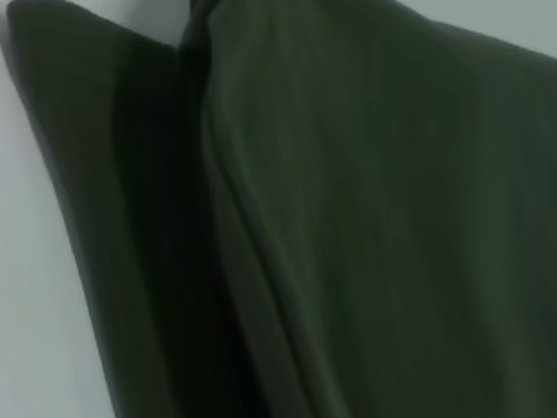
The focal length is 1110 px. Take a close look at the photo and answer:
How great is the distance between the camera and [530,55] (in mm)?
412

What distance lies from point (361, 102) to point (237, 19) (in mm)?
49

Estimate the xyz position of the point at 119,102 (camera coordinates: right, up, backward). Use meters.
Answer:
(-0.038, 0.025, -0.263)

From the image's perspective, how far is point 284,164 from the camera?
28.1cm

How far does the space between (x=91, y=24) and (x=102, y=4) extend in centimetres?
1.0

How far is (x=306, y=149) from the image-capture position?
0.295 m

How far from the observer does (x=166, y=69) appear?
0.925 ft

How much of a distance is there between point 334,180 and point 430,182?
0.040 metres

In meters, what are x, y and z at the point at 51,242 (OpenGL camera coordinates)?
(-0.047, -0.007, -0.227)

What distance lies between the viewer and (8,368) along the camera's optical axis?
0.666 feet

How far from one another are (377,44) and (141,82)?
0.101 m

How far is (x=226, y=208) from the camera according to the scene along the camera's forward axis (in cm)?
25.5

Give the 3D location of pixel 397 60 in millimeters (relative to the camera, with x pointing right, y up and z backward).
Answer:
(36, 45, -351)

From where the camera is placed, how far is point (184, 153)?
0.267 meters

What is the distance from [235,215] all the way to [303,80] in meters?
0.071

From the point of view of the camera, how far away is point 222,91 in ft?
0.908

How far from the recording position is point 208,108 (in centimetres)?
27.2

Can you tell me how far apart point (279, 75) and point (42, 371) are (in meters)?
0.125
